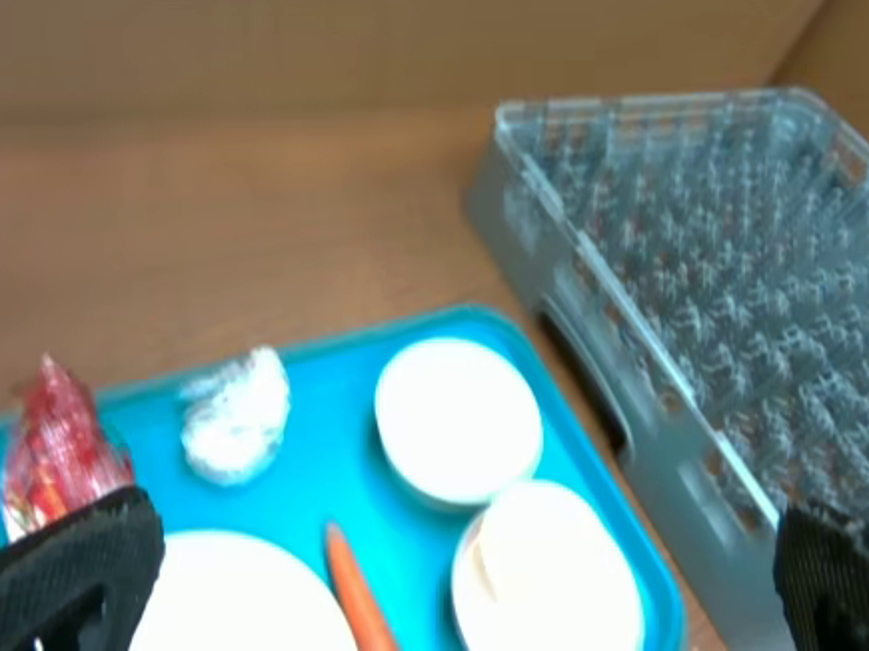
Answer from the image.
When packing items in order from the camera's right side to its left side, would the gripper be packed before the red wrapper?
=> yes
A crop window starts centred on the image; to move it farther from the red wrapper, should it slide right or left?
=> right
